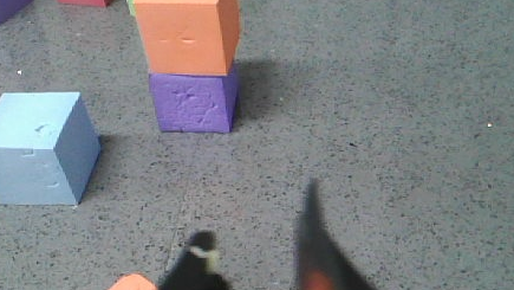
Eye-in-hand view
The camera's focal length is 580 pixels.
If a loop walks image rows from top to bottom, which of the large orange cube at (184, 1) or the blue block at (34, 148) does it hit last?
1: the blue block 2: the large orange cube
1: the blue block
Is the left half of the image free of the blue block at (34, 148)?
1: yes 2: no
2: no
Which direction, as seen by the camera, would carry the blue block at (34, 148) away from the large orange cube at (184, 1) rather than toward it: right or left?
1: left 2: right
1: left
